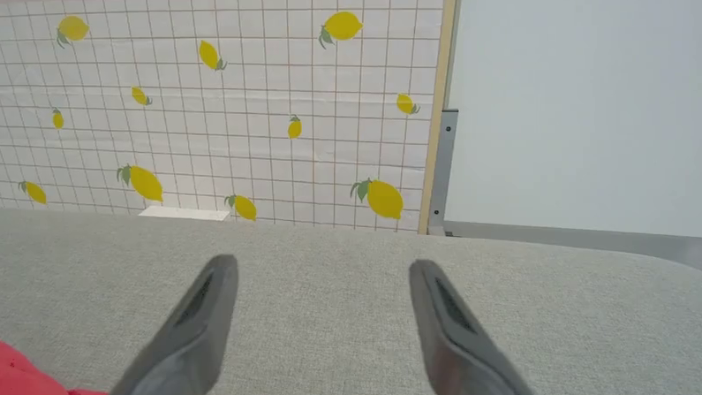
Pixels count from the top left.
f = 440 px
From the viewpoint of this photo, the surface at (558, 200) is 1133 millimetres away.
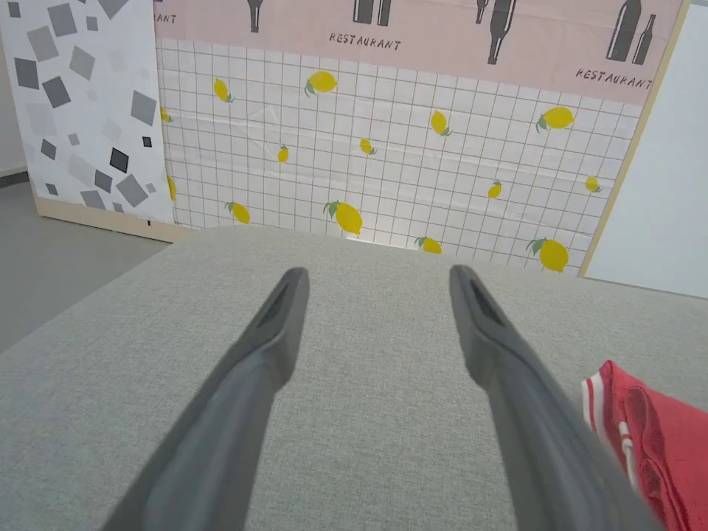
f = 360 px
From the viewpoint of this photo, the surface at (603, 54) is 759 millimetres away.
